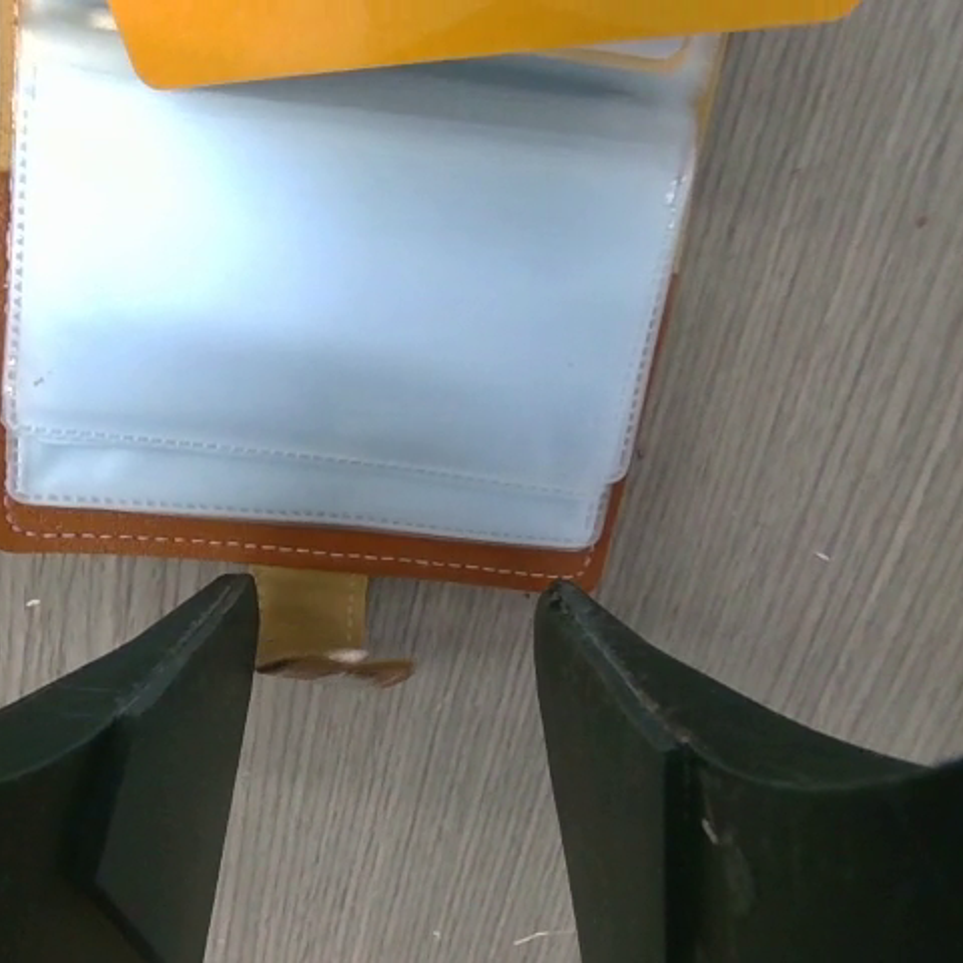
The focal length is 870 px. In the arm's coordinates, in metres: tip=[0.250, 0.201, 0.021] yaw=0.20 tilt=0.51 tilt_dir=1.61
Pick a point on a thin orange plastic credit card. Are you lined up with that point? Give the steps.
Thin orange plastic credit card: pixel (201, 41)
Going straight down, the gripper lands at: (384, 567)
Offset right in the image: about -0.024 m
Offset up in the image: about 0.084 m
Image right, in the arm's axes = (cos(yaw), sin(yaw)) = (cos(0.20), sin(0.20)) = (0.980, 0.199)
Image up, in the arm's axes = (-sin(yaw), cos(yaw)) = (-0.199, 0.980)
Move = offset right * image right + offset up * image up = -0.024 * (0.980, 0.199) + 0.084 * (-0.199, 0.980) = (-0.040, 0.078) m
Target = tip + move = (0.250, 0.201) + (-0.040, 0.078) = (0.210, 0.279) m
Length of the move = sqrt((-0.040)^2 + 0.078^2) = 0.088 m
Lined up (within 0.02 m)? 0.088 >= 0.02, so no
